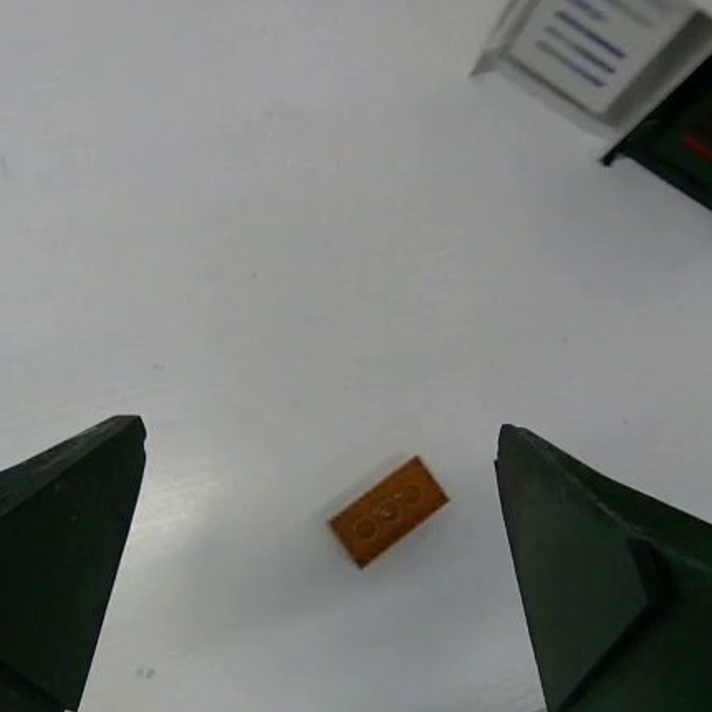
The camera sees the small orange-brown plastic brick near [391, 512] at a depth of 14.2in.
A gripper closing on the small orange-brown plastic brick near [391, 512] needs an opening of about 1.2in.
Judging from the image, the small orange-brown plastic brick near [391, 512] is about 2.5in long.
